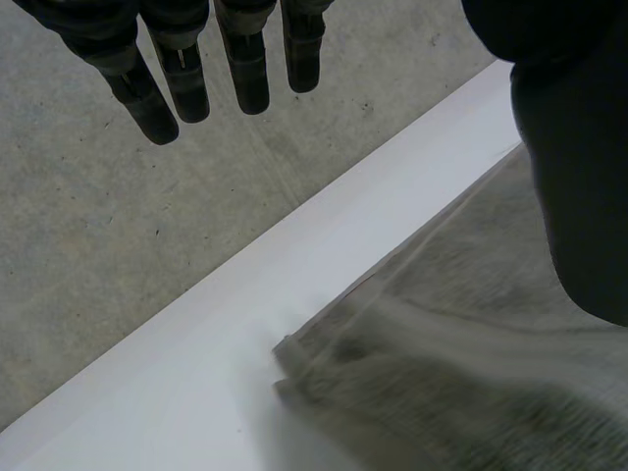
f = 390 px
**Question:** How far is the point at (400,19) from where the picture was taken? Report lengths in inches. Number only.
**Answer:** 27.9

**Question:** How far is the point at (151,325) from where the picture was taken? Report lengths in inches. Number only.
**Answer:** 21.9

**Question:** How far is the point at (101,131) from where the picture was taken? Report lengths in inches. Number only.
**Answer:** 20.8

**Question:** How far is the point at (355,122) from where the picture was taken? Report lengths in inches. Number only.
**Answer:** 27.3

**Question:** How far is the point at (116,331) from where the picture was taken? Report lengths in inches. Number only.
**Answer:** 22.4

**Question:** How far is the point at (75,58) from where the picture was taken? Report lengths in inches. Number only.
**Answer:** 19.9

